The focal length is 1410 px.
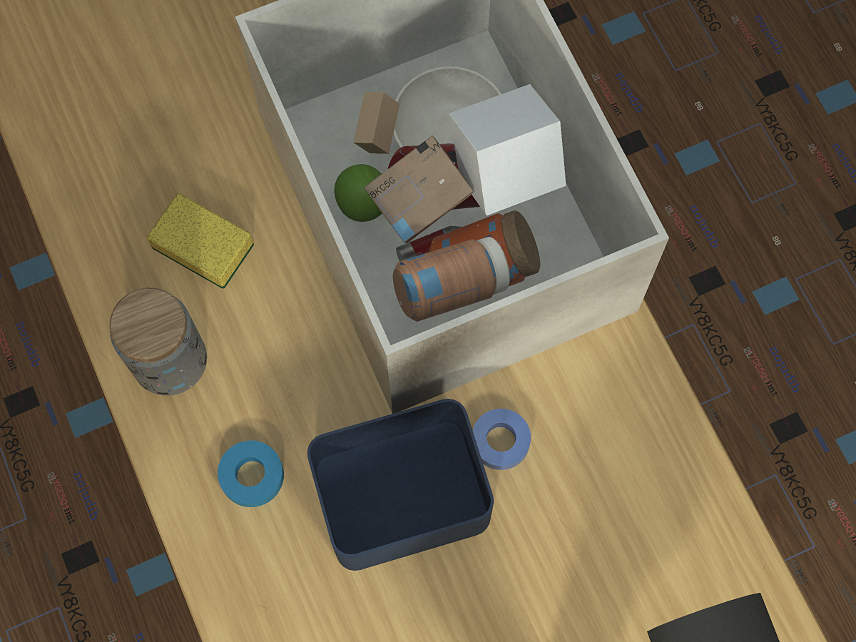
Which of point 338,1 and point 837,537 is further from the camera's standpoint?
point 837,537

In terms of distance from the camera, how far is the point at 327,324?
157.8 centimetres

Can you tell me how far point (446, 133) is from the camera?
5.399ft

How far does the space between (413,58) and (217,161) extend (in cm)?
26.4

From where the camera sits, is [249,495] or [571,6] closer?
[249,495]

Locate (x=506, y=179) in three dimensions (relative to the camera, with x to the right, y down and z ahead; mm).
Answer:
(79, -142, 1411)

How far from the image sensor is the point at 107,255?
1606 mm

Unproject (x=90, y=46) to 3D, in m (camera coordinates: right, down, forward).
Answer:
(-0.406, -0.331, 1.692)

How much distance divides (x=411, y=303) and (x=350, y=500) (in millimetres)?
248

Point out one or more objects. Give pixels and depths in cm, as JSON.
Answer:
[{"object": "sponge", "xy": [200, 240], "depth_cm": 157.6}, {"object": "jar", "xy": [158, 341], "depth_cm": 143.3}]

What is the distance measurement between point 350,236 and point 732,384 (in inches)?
44.76

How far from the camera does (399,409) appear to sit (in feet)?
5.034

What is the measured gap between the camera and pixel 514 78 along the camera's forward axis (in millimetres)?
1665

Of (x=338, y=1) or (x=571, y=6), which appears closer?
(x=338, y=1)

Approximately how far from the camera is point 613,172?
56.50 inches

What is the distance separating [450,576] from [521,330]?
10.74 inches

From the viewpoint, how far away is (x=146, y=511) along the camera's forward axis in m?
2.458

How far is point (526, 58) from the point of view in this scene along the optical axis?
157.9cm
